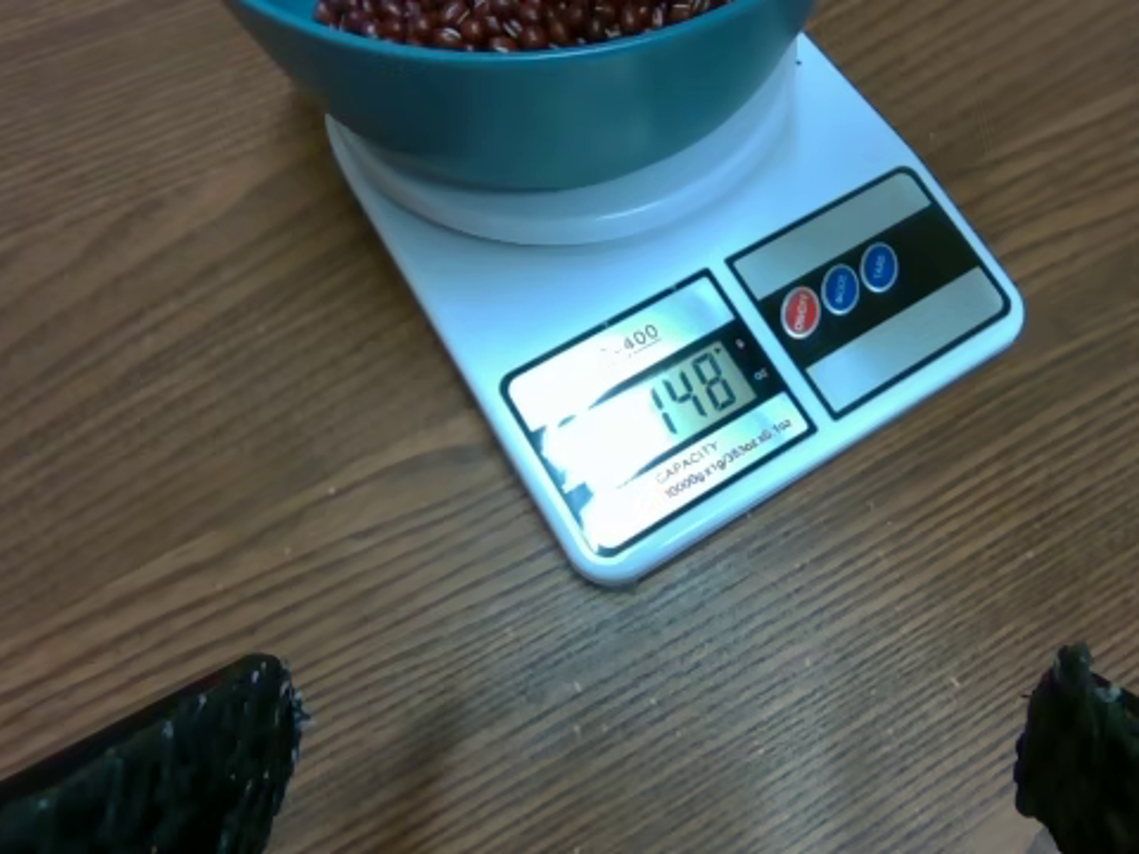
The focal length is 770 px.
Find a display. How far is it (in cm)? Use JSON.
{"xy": [670, 390], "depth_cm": 20.8}
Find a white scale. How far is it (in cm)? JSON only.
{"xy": [516, 283], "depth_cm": 21.5}
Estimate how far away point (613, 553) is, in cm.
19.4
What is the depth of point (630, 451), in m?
0.202
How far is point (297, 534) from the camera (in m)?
0.209
